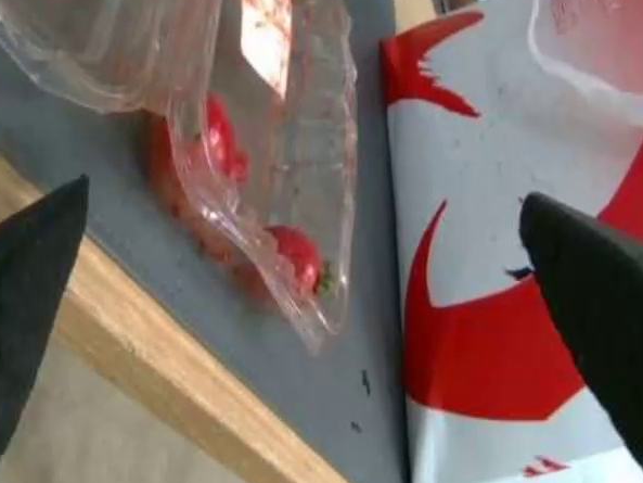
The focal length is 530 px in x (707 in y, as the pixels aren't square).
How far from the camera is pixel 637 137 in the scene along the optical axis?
277 mm

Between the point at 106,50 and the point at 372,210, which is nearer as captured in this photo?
the point at 106,50

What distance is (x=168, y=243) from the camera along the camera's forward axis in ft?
0.51

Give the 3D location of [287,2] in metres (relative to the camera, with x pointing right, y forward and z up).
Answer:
(-0.015, 0.230, 0.080)

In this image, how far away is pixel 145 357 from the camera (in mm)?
141

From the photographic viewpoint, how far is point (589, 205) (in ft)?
0.94

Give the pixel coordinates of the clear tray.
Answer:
(177,18)

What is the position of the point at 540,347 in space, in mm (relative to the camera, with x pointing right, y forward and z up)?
(112, 287, -41)

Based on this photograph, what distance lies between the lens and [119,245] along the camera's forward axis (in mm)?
136

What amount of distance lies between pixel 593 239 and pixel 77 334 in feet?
0.39

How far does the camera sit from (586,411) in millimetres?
277

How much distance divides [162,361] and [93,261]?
0.101 feet

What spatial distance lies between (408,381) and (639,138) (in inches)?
6.10

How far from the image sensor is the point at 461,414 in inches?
11.87

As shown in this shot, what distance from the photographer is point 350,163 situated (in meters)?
0.21

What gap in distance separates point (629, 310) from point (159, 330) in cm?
11.1

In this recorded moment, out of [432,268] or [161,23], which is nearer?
[161,23]

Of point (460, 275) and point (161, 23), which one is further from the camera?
point (460, 275)
